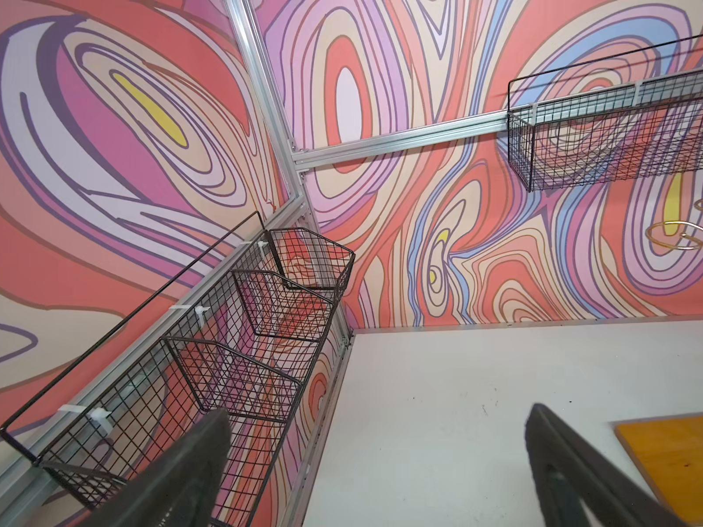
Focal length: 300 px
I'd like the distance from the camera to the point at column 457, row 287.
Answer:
73.0 cm.
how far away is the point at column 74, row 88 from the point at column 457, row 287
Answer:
71.8 cm.
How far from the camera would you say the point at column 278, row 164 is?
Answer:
62.9 cm.
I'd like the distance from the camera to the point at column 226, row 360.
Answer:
44.3 cm.
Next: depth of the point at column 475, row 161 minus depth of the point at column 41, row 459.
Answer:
35.7 cm.
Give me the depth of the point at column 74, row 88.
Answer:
29.1 cm.
